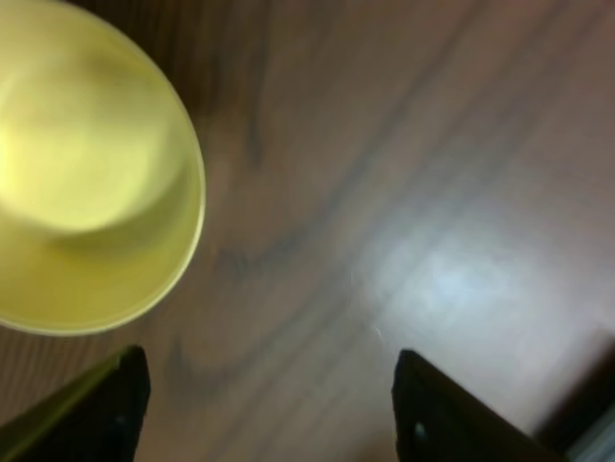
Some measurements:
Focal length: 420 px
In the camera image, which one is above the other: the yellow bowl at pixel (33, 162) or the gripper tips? the yellow bowl at pixel (33, 162)
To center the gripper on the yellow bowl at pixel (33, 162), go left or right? left
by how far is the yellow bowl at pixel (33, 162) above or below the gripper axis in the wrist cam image up by 2.1 cm
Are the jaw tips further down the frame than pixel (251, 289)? yes
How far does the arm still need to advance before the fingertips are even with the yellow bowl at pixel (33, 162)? 11.0 cm
